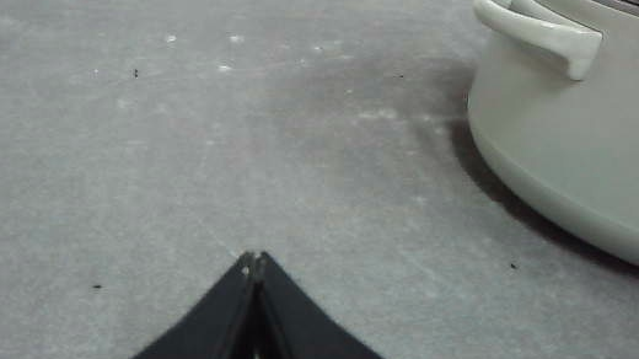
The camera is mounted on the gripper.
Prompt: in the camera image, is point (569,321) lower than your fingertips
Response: Yep.

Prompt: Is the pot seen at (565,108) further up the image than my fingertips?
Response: Yep.

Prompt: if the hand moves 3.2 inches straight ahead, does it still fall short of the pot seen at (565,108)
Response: Yep.

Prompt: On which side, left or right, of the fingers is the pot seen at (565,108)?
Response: Right.

